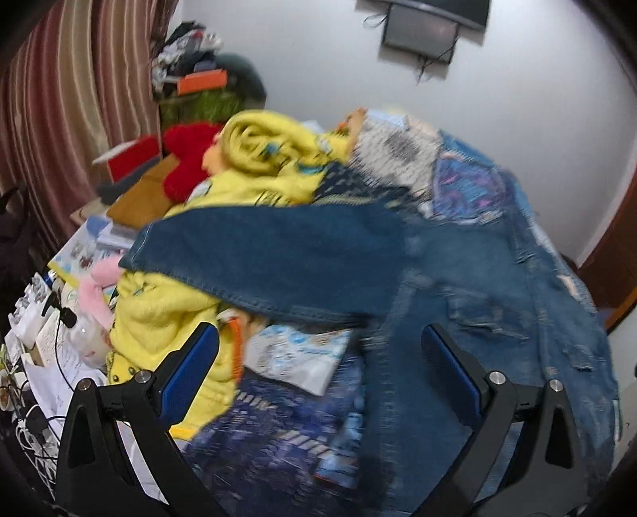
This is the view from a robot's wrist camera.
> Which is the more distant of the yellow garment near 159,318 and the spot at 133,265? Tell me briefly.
The farther one is the spot at 133,265.
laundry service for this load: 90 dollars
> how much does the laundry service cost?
It costs 90 dollars.
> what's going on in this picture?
A black gripper with blue pads is held in front of a heap of denim, yellow and patterned fabric, with assorted clutter to the left and a striped curtain behind it.
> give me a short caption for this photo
A robot gripper reaches toward a big messy pile of clothes in a cluttered room.
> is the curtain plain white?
no, it's striped
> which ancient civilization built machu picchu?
the inca
